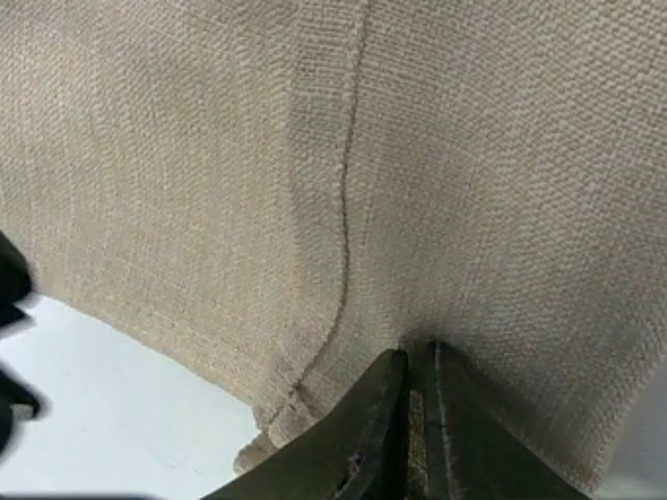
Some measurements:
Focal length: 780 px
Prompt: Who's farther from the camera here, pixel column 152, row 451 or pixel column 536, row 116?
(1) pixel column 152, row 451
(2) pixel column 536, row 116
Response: (1)

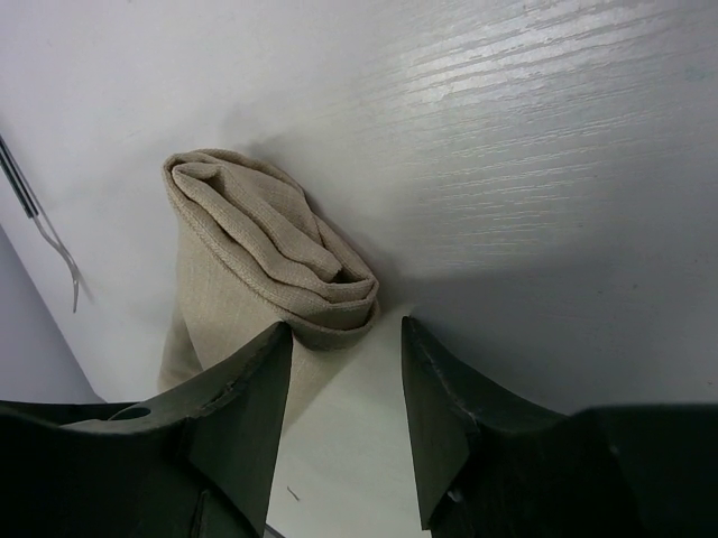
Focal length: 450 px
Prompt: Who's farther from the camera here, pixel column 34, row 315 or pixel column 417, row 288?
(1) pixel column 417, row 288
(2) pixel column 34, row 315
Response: (2)

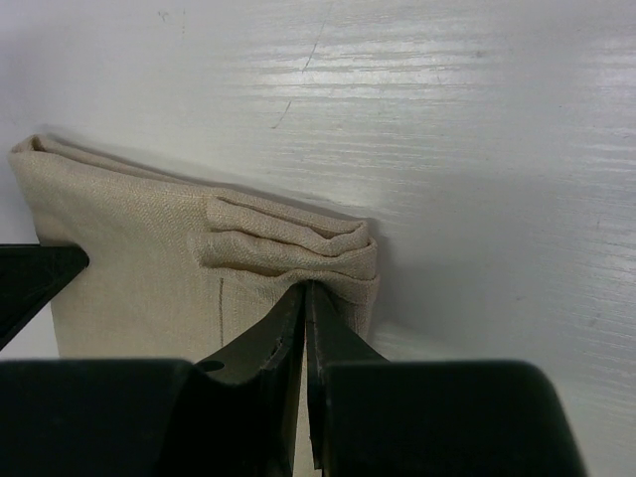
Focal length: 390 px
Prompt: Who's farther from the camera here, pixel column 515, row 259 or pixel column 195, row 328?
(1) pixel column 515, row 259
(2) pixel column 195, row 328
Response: (2)

